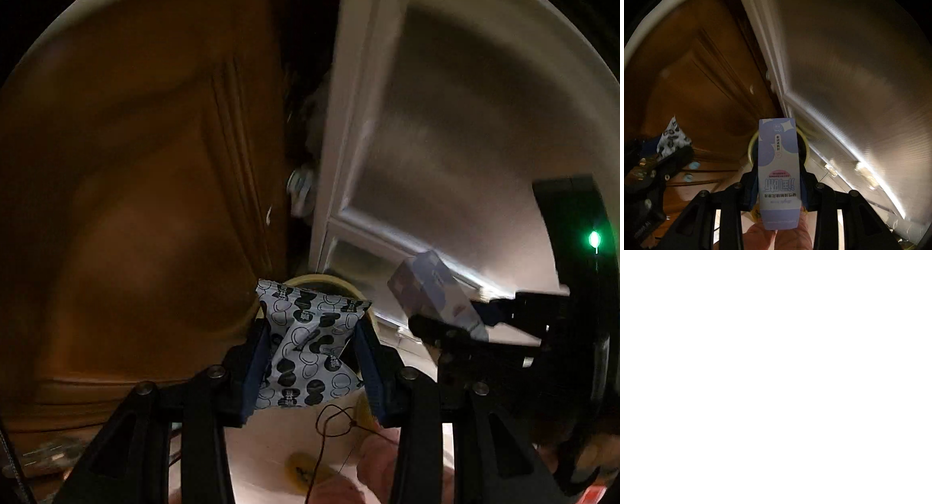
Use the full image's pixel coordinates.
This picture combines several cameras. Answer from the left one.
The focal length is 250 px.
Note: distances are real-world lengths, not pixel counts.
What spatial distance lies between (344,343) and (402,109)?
17.5cm

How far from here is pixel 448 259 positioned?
0.950 feet

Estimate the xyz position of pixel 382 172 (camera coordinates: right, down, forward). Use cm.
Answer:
(7.3, -8.0, 23.3)

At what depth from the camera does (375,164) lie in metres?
0.227

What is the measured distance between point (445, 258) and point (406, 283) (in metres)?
0.169

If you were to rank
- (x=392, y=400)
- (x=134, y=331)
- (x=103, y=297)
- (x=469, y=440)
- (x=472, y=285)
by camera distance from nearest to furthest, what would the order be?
(x=469, y=440)
(x=392, y=400)
(x=103, y=297)
(x=134, y=331)
(x=472, y=285)

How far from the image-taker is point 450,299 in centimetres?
14.7

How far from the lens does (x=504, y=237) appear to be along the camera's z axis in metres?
0.212

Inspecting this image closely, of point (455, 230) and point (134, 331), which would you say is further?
point (455, 230)

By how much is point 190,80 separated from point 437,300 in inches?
7.72

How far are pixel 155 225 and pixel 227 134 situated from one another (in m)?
0.079

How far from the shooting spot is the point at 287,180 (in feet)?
0.983

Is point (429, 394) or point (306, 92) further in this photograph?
point (306, 92)

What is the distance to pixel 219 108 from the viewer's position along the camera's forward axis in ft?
0.419

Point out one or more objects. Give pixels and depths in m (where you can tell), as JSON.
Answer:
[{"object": "crumpled wrapper", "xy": [306, 345], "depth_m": 0.100}, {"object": "carton", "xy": [438, 293], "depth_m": 0.149}, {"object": "thin cord", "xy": [331, 426]}, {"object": "grey metal panel", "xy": [470, 133], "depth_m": 0.148}, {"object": "round bin", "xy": [334, 280], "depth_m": 0.474}, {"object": "brown wooden cabinet door", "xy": [129, 193], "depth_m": 0.094}]

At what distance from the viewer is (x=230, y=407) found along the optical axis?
2.43 inches

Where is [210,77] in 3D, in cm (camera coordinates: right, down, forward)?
(-5.5, -9.8, 10.4)

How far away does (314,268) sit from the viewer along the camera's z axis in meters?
0.473
